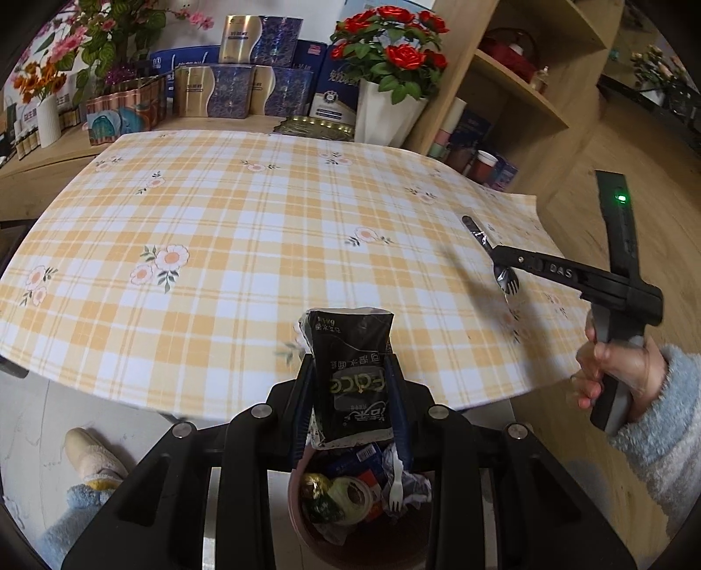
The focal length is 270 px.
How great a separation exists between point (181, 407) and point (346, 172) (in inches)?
17.27

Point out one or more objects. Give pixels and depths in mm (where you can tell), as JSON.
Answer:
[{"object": "bin", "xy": [306, 525]}, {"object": "pouch", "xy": [353, 378], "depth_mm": 116}, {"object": "shelf", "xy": [518, 83]}]

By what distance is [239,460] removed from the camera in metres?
0.054

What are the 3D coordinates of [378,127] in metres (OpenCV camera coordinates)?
(0.073, -0.402, 0.571)

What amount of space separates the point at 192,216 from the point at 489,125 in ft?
3.377

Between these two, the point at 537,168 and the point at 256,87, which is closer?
the point at 256,87

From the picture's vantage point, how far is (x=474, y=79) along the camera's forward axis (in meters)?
0.666

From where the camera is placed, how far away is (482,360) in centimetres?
27.3

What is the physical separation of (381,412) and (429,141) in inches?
25.92

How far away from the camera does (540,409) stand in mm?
685

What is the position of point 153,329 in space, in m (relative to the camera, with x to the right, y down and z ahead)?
(-0.170, 0.033, 0.189)

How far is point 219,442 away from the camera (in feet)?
0.213

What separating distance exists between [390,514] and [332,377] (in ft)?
1.293

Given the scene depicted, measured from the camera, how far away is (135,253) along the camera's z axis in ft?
0.742

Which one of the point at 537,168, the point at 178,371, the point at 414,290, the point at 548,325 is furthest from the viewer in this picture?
the point at 537,168

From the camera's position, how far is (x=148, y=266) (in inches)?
8.78

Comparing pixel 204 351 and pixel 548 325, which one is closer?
pixel 204 351

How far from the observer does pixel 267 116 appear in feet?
2.154
